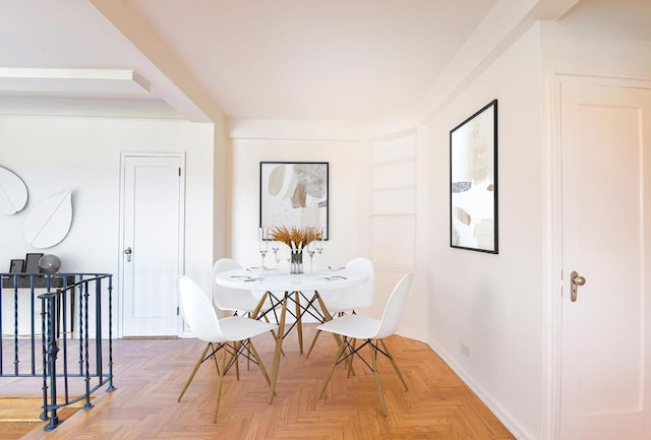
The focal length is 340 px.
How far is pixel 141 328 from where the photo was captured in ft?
12.4

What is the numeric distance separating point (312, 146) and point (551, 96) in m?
2.85

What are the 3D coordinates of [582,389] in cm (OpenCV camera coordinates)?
(137, 91, 181)

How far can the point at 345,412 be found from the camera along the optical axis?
2227 mm

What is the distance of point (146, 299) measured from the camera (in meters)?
3.78

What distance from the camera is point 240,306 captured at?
3.04 m

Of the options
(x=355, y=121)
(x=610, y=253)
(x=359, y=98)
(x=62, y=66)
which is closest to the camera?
(x=610, y=253)

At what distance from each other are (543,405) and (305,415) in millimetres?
1371

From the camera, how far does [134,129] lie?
3795 mm

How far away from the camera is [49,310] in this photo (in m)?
2.11

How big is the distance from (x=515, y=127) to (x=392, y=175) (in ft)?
6.48

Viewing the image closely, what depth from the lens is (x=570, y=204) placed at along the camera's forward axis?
1799mm

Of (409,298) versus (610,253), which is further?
(409,298)

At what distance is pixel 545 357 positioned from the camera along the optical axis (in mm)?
1773

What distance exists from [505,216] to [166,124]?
3.54m

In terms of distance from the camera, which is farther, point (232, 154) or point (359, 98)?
point (232, 154)

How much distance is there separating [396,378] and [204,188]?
9.05ft

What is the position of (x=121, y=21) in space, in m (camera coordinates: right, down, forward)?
(-1.19, -1.16, 1.98)

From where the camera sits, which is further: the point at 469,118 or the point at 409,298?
the point at 409,298

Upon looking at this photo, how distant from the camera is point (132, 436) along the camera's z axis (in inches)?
78.2

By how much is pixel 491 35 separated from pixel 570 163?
0.93m

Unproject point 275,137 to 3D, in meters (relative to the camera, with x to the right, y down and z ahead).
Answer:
(-0.63, -1.03, 4.25)

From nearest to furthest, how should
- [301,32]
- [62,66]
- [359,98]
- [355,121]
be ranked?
[301,32]
[62,66]
[359,98]
[355,121]
